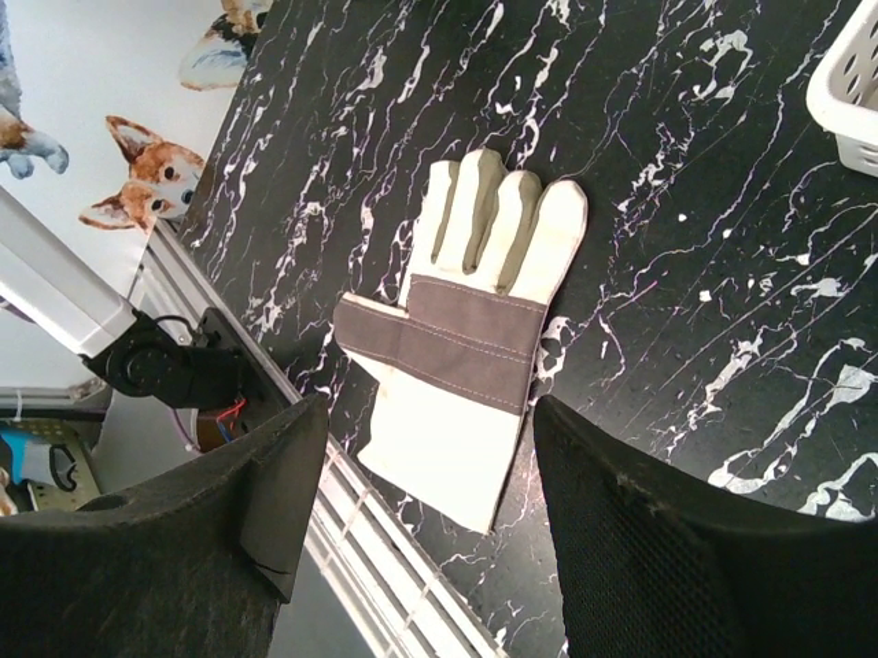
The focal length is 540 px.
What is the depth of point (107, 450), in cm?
75.2
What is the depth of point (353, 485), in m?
0.452
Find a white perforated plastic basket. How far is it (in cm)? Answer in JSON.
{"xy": [843, 99], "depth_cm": 21.6}
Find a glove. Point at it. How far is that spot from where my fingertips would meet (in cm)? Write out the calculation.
Where the fingertips would meet: pixel (430, 405), depth ≈ 14.9 cm
Glove: pixel (449, 355), depth ≈ 38.8 cm
Ahead = object depth − fingertip depth = 38.8 − 14.9 = 23.9 cm
Right of the fingertips ≈ 0.9 cm
Down from the fingertips ≈ -0.5 cm
Straight-line distance = √(ahead² + right² + down²) = √(23.9² + 0.9² + (-0.5)²) = 23.9 cm
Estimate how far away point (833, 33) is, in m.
0.275
